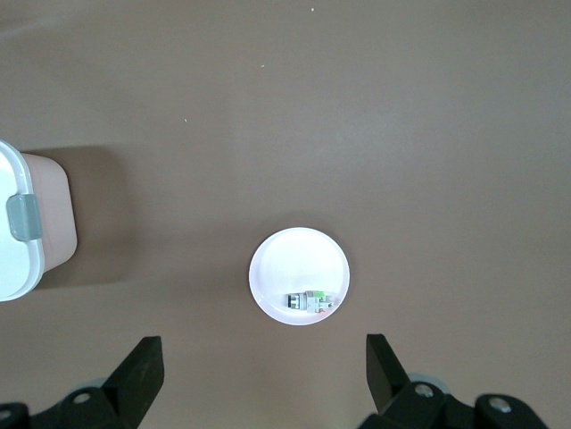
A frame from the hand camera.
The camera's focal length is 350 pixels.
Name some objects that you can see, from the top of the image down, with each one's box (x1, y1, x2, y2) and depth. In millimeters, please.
1. white plastic container: [0, 140, 77, 301]; 492 mm
2. white round plate: [249, 227, 350, 325]; 643 mm
3. small metal connector: [288, 291, 333, 313]; 629 mm

